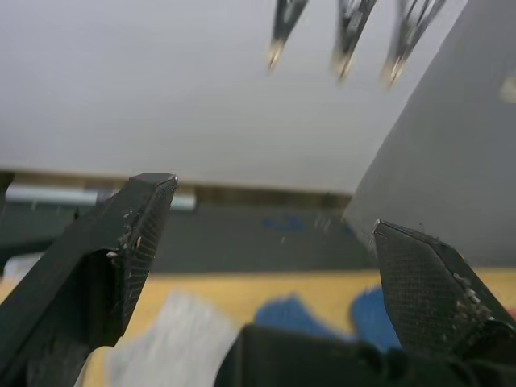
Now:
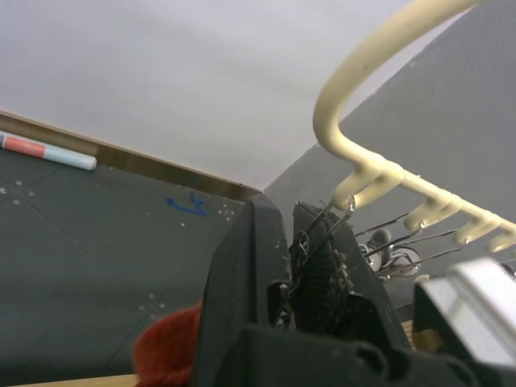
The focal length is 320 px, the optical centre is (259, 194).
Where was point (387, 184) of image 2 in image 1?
moved
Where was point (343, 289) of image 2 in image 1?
on the gripper
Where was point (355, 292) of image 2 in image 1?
on the gripper
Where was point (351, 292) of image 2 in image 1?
on the gripper
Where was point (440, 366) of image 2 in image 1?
on the gripper
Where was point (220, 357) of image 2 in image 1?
on the gripper
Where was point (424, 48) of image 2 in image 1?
out of view
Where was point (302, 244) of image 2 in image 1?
on the gripper
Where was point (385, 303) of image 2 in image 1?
on the gripper
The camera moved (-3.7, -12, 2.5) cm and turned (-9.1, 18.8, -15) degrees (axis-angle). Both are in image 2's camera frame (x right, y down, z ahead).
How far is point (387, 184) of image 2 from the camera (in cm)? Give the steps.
In image 1: it moved, so can't triangulate
Depth ≈ 8.4 cm
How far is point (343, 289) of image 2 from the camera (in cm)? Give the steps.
In image 1: it moves with the camera, so can't triangulate
Depth ≈ 6.4 cm
